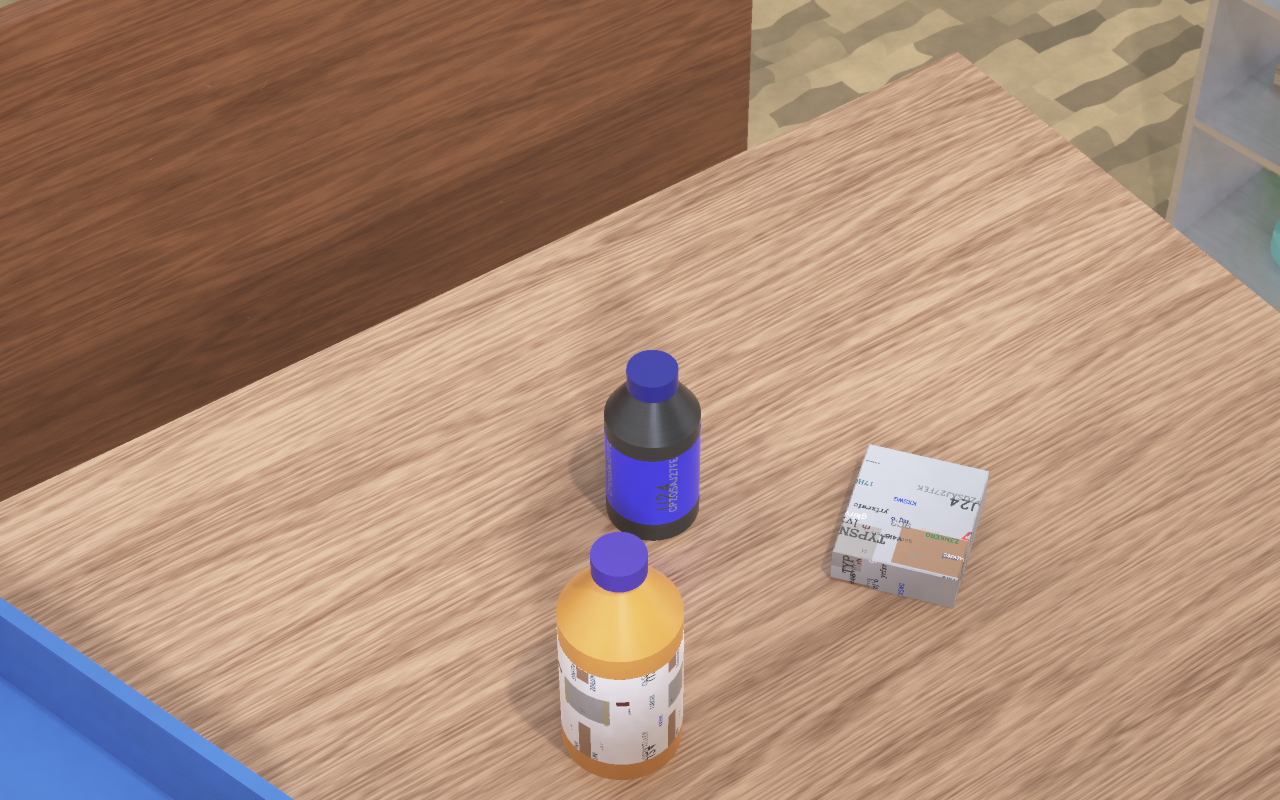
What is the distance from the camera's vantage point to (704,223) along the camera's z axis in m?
1.67

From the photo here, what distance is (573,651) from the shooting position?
4.239 ft

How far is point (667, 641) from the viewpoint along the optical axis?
1289mm

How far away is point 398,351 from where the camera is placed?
5.205 feet

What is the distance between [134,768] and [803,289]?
21.39 inches

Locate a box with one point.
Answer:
(910, 525)

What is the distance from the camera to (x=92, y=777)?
4.463ft

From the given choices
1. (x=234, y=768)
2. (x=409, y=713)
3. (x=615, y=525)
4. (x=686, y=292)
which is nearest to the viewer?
(x=234, y=768)

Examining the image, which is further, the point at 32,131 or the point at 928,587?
the point at 32,131

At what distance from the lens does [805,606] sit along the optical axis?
56.81 inches

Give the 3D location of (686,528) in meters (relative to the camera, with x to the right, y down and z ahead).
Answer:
(0.028, 0.077, 1.482)

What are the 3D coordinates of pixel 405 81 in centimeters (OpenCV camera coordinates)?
(-17.7, -24.0, 185.7)

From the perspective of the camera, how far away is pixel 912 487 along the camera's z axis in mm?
1469

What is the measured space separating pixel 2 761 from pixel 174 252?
554mm

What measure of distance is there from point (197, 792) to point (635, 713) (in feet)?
0.78

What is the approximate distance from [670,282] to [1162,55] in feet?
5.87

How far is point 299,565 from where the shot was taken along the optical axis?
1466 millimetres
